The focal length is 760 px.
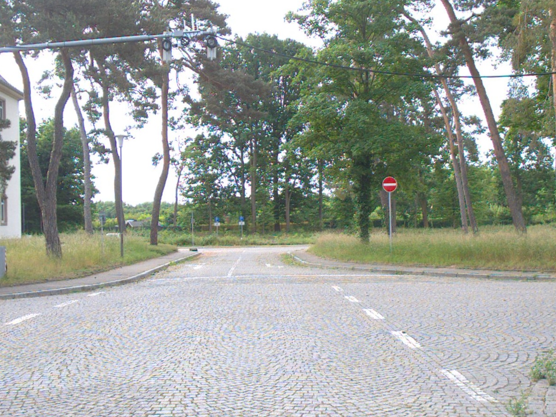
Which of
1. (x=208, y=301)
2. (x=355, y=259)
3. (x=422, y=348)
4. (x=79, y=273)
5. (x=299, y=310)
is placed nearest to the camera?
(x=422, y=348)

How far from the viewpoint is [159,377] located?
25.6 ft

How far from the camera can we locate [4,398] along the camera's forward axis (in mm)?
7027

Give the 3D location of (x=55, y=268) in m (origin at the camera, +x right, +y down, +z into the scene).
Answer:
(-7.76, 1.99, 26.26)

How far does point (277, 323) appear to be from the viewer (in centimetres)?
1204

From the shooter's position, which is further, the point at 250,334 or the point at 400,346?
the point at 250,334

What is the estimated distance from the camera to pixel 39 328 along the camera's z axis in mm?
11975

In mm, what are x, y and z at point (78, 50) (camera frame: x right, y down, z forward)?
(-6309, -4752, 24024)

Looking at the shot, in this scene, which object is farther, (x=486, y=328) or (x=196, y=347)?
(x=486, y=328)

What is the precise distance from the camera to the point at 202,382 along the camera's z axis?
7505 millimetres

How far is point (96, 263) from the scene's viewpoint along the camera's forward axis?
29.5m

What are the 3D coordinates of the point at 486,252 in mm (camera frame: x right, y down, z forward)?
(7275, 1459, 26329)

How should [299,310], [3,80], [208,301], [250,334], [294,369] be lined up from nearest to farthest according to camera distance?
[294,369]
[250,334]
[299,310]
[208,301]
[3,80]

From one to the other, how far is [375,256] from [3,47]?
53.4 feet

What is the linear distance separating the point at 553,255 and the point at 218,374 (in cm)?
1920

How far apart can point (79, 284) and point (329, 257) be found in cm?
1638

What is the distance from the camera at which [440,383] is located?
7.37 metres

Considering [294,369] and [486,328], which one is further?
[486,328]

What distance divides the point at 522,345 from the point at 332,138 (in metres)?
27.2

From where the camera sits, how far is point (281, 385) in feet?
24.4

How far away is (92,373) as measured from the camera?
8.09 m

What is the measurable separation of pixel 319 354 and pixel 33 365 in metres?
3.37

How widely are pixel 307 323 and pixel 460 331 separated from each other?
244 centimetres
